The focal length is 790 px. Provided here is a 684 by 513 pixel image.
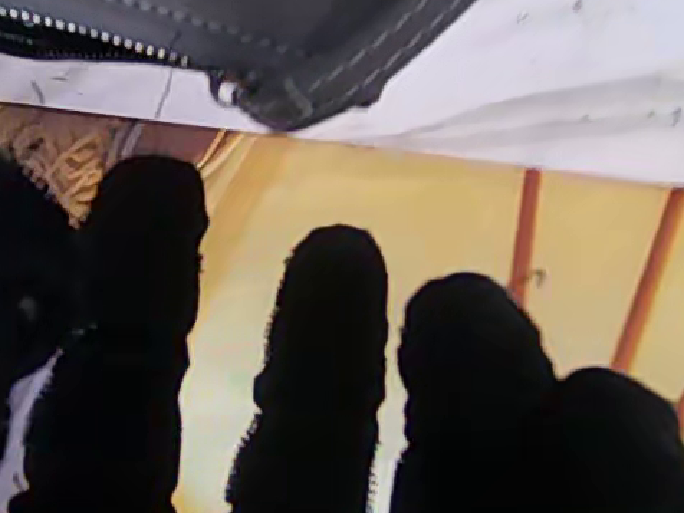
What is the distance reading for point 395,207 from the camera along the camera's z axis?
59.9 cm

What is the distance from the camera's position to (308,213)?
2.025ft

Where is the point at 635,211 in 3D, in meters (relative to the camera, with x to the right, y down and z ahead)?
(0.183, -0.027, 0.550)

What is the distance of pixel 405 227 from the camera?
0.589m

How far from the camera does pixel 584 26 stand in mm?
398

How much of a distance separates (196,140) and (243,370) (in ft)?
0.732

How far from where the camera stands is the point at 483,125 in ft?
1.731

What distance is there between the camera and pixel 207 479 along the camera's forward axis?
54.5 cm

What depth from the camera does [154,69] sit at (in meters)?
0.596

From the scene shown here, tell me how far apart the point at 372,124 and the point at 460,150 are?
0.206ft

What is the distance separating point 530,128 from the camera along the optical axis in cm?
51.4

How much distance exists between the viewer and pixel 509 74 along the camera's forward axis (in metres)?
0.460

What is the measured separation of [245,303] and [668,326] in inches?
10.98

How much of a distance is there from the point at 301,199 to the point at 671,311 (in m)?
0.265

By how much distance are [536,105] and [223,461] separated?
30.7cm

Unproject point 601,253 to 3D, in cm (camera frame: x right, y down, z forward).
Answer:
(16.0, -0.1, 54.2)

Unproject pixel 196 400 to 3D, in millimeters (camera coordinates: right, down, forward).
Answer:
(-110, 108, 576)
